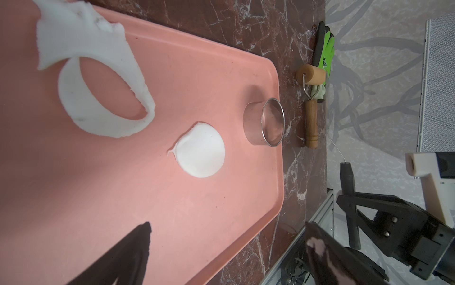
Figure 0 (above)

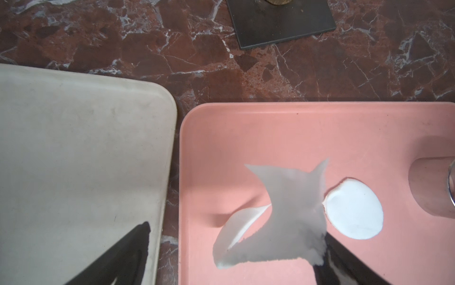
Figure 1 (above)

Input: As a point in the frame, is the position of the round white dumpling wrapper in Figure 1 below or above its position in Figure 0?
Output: below
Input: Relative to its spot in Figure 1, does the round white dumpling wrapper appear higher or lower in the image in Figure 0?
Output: higher
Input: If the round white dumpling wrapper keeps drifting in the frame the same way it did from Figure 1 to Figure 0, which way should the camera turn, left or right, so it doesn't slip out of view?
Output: left
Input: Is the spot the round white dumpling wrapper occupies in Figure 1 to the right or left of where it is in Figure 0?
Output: right
